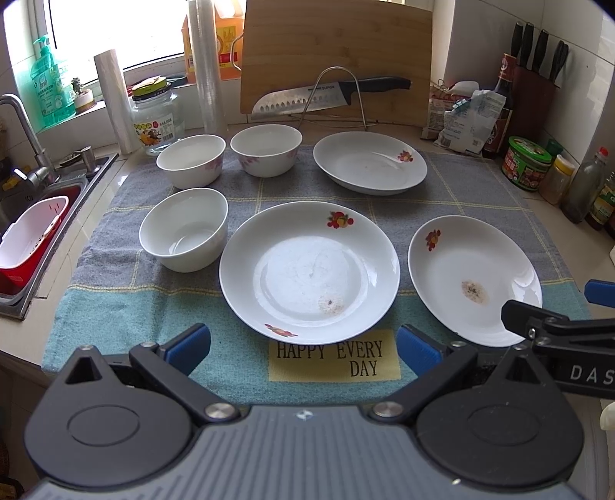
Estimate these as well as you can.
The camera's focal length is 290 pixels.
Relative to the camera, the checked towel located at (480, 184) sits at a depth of 44 cm.
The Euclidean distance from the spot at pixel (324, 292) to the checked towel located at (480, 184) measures 37 cm.
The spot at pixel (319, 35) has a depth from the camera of 41 cm.
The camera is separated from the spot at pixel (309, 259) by 33 cm.
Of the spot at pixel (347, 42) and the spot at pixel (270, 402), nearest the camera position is the spot at pixel (270, 402).
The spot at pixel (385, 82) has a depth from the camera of 42 cm.
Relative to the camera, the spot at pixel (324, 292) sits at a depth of 30 cm.
